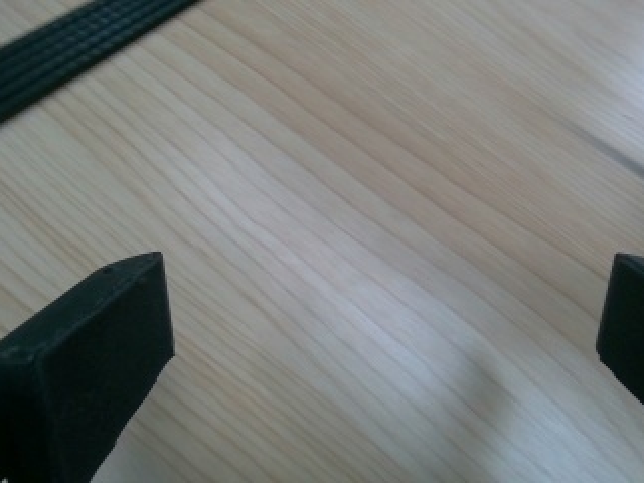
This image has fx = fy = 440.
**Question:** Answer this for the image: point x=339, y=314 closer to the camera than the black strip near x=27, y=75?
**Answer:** Yep.

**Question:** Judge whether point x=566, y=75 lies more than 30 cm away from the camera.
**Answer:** Nope.

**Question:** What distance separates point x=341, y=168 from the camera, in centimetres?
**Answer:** ~15.1 cm.

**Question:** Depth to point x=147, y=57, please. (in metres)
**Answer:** ~0.172 m.

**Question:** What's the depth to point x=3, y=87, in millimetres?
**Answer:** ~161 mm.

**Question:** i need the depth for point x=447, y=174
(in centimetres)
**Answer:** ~15.0 cm.

